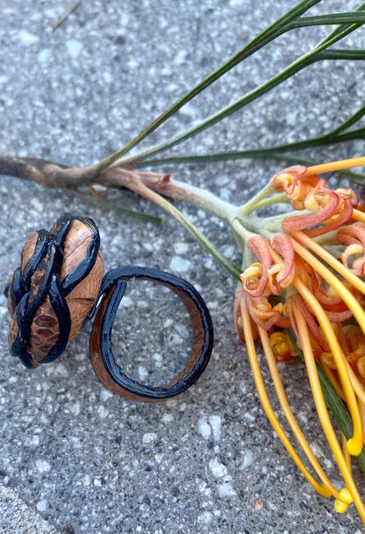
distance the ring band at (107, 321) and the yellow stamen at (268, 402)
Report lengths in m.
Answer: Around 0.031m, point to point.
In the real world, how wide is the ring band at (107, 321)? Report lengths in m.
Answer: 0.022m
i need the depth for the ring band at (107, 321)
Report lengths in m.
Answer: The ring band at (107, 321) sits about 0.149m away.
